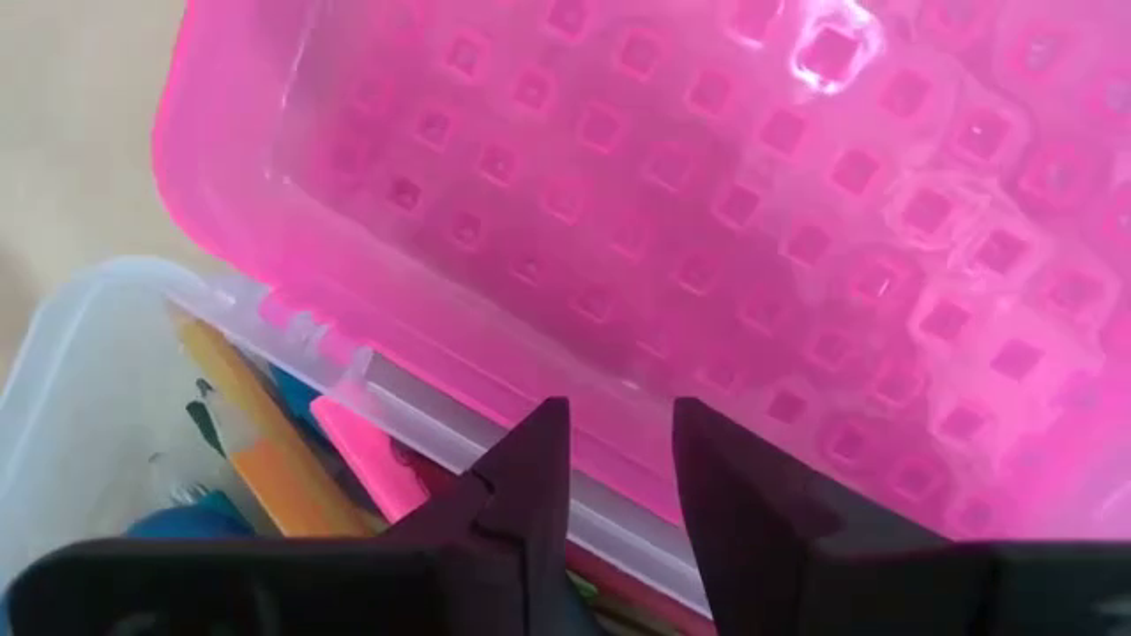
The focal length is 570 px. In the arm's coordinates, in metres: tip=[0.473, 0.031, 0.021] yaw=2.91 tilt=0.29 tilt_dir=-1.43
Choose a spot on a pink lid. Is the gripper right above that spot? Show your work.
Pink lid: at (707, 212)
Spot straight below the gripper: (622, 392)
Offset right in the image ≈ 0.018 m
Offset up in the image ≈ 0.041 m
Image right, in the arm's axes = (cos(yaw), sin(yaw)) = (cos(2.91), sin(2.91)) = (-0.973, 0.230)
Image up, in the arm's axes = (-sin(yaw), cos(yaw)) = (-0.230, -0.973)
Move = offset right × image right + offset up × image up = 0.018 × (-0.973, 0.230) + 0.041 × (-0.230, -0.973) = (-0.027, -0.036) m
New position = tip + move = (0.473, 0.031) + (-0.027, -0.036) = (0.446, -0.005) m
Distance to move = √((-0.027)² + (-0.036)²) = 0.045 m
Lined up (within 0.02 m)? 0.045 ≥ 0.02, so no
